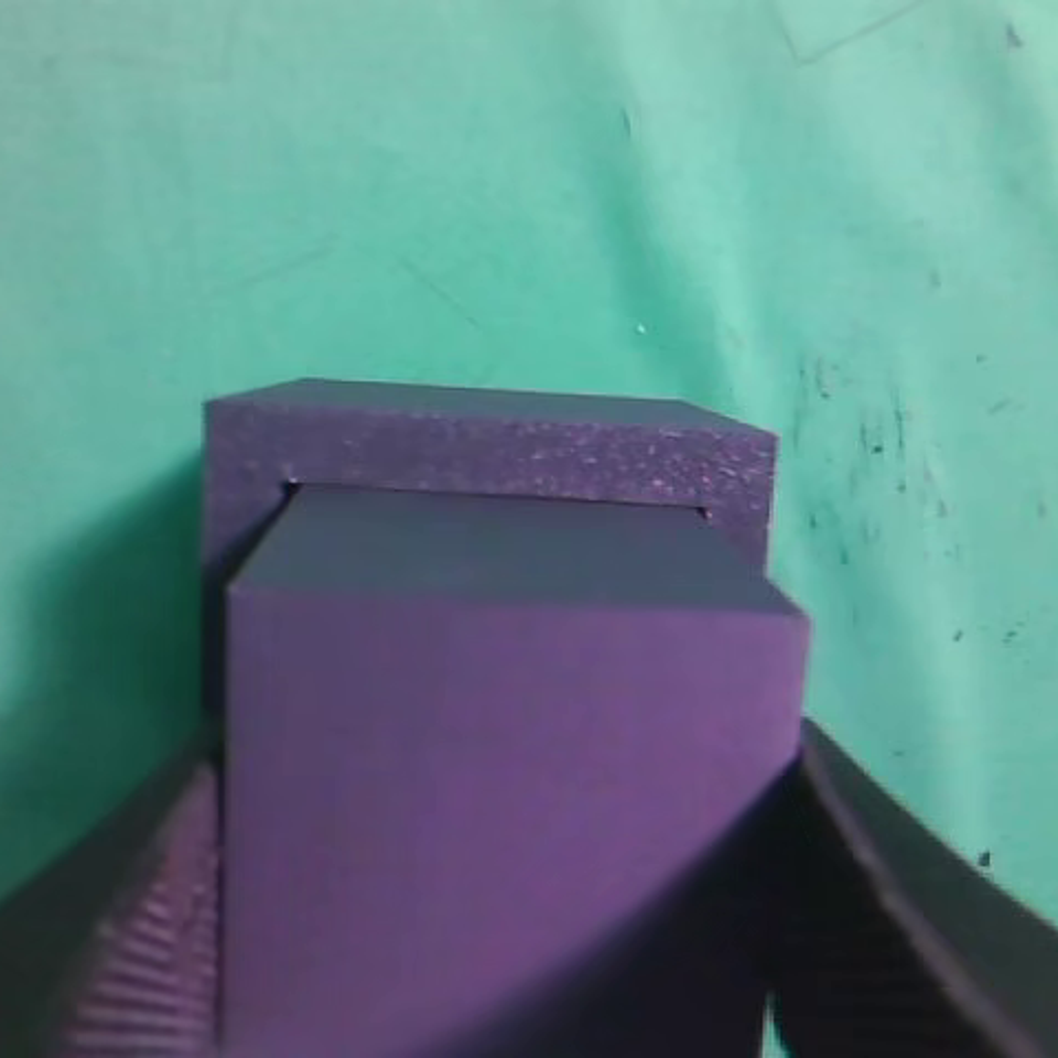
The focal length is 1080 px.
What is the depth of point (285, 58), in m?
0.217
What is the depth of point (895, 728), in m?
0.238
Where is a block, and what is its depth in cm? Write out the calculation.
Position in the image: (512, 706)
Edge pixels: (227, 770), (773, 780)
Size in the image = sqrt((773 - 227)**2 + (780 - 770)**2) = 546 px
Actual size ~ 5.1 cm
Distance = focal length * actual size / size in the image = 1080 * 5.1 / 546 = 10.1 cm
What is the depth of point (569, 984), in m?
0.104
